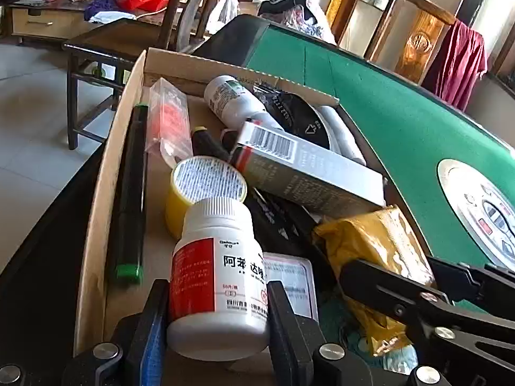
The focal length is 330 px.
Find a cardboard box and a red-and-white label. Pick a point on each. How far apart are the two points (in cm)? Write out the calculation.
Cardboard box: at (283, 164), depth ≈ 17.2 cm
Red-and-white label: at (218, 274), depth ≈ 9.9 cm
Difference in the image plane ≈ 5.7 cm
Depth difference = 17.2 − 9.9 = 7.3 cm
Distance = √(difference in the image plane² + depth difference²) = √(5.7² + 7.3²) = 9.3 cm
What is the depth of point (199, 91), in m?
0.286
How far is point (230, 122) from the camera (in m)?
0.242
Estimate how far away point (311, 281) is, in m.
0.140
